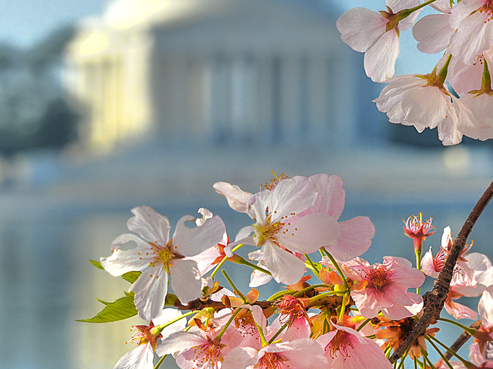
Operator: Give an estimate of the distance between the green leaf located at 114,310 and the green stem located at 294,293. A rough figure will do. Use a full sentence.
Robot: From the green leaf located at 114,310 to the green stem located at 294,293 it is 0.05 m.
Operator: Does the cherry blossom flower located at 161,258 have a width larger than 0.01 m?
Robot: yes
